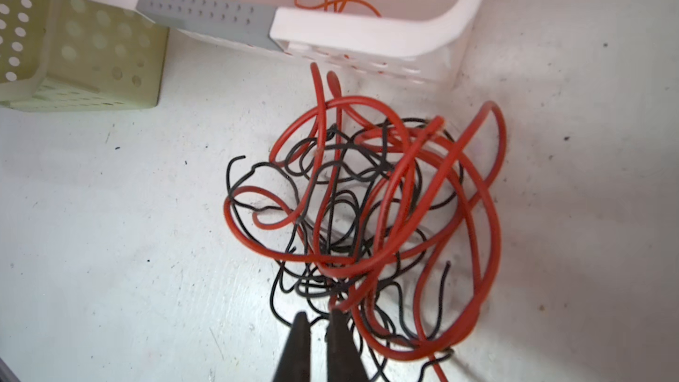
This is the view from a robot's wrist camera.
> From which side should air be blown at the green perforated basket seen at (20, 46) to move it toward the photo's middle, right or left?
left
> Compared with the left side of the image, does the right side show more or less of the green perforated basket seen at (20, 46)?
less
